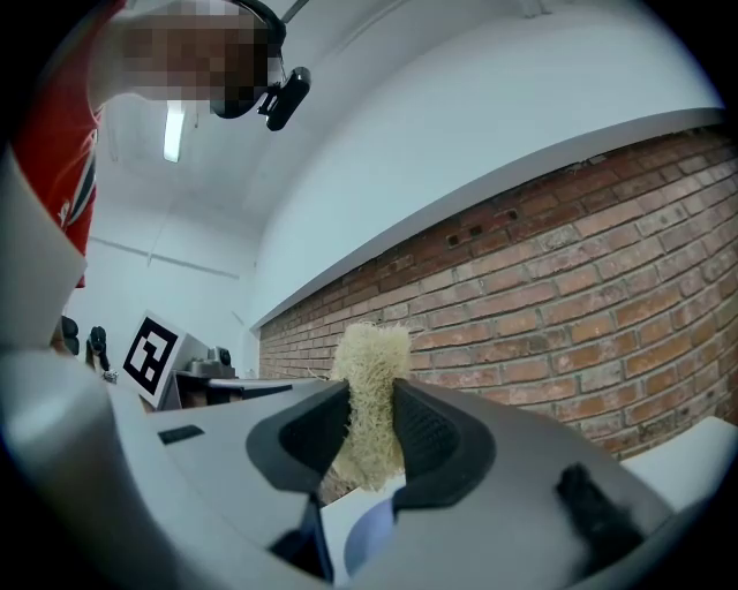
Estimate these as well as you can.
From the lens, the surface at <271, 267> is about 1.55 metres away.
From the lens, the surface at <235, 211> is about 2.22 metres away.
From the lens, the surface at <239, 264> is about 2.17 metres away.
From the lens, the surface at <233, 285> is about 2.04 metres away.
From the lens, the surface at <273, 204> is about 2.25 metres away.
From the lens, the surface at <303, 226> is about 1.13 metres away.
